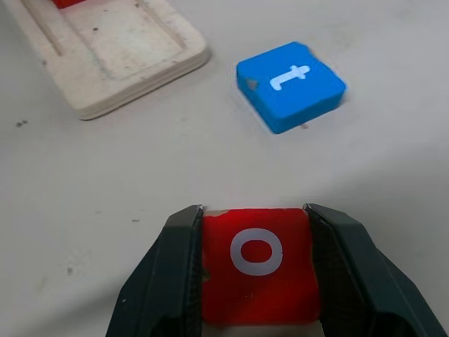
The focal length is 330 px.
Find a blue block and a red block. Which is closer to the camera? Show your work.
Blue block: pixel (289, 86), depth ≈ 11.7 cm
Red block: pixel (259, 282), depth ≈ 8.6 cm
Comparison: 8.6 < 11.7
Answer: red block
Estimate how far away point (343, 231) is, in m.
0.08
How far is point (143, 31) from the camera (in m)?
0.14
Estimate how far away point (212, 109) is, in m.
0.12
